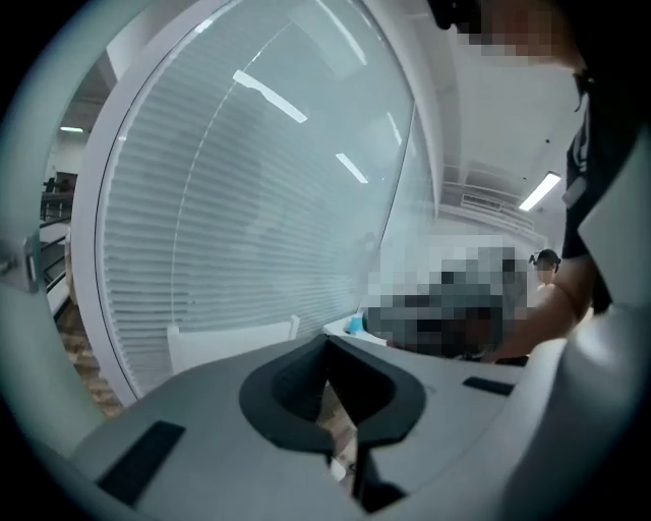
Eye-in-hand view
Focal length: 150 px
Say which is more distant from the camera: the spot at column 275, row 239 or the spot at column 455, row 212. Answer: the spot at column 455, row 212
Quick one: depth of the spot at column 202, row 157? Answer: 22.3 cm
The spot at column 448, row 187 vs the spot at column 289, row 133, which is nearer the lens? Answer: the spot at column 289, row 133
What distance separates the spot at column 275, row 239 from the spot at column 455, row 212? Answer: 422.4 cm
